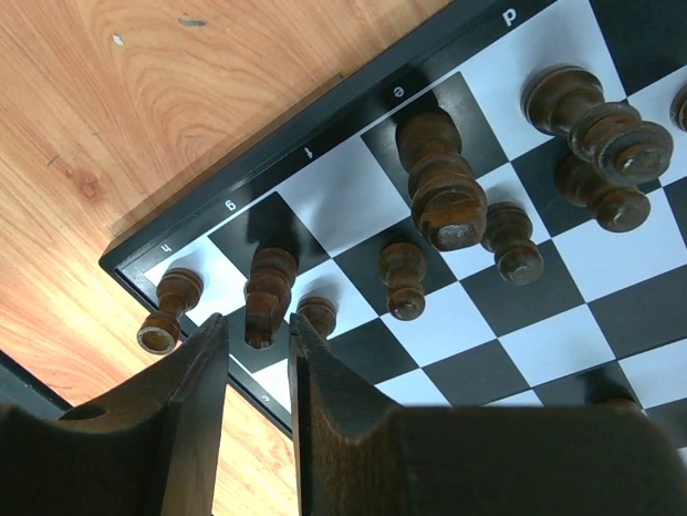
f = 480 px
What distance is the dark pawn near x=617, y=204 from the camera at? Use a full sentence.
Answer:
The dark pawn near x=617, y=204 is at a depth of 11.6 cm.
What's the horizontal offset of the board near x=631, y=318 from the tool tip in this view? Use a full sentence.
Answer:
The side offset from the fingertips to the board near x=631, y=318 works out to 13.0 cm right.
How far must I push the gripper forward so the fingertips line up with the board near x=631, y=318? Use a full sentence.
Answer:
The gripper's remaining advance to be level with the board near x=631, y=318 is 1.1 cm.
